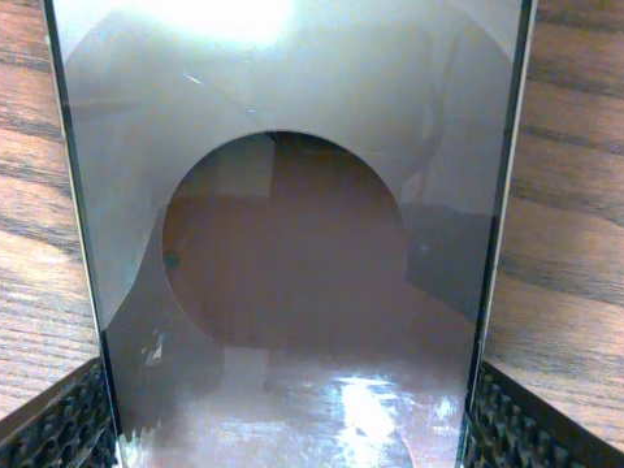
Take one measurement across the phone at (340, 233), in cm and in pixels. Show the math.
Real size ~ 8.3 cm
Endpoints: (81, 233), (499, 233)
Size in the image = 499 - 81 = 418 px
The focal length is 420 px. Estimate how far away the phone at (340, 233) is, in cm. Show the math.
Depth = focal length * real size / size in the image = 420 * 8.3 / 418 = 8.3 cm
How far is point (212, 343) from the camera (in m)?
0.09
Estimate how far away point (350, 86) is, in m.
0.07
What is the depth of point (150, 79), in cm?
7.5
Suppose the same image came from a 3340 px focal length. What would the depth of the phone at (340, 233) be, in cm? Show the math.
Depth = focal length * real size / size in the image = 3340 * 8.3 / 418 = 66.3 cm
